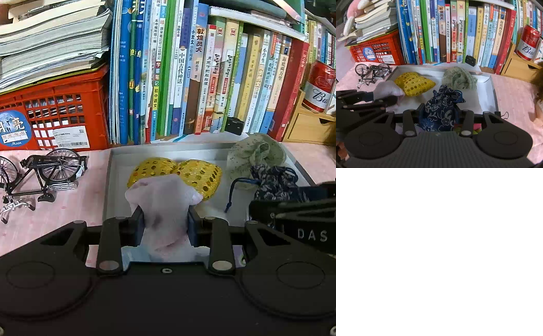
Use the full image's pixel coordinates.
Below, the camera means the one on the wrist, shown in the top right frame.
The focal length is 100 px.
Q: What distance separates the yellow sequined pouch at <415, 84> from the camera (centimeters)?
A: Approximately 21.8 centimeters.
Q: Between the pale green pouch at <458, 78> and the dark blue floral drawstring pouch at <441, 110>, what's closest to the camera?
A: The dark blue floral drawstring pouch sits closer.
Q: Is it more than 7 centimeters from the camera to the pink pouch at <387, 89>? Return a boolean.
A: true
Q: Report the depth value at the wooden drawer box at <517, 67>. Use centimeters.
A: 25.0 centimeters or so.
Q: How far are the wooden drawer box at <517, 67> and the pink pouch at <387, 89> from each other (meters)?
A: Straight line: 0.387 meters.
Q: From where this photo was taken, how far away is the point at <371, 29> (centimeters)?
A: The depth is 24.2 centimeters.
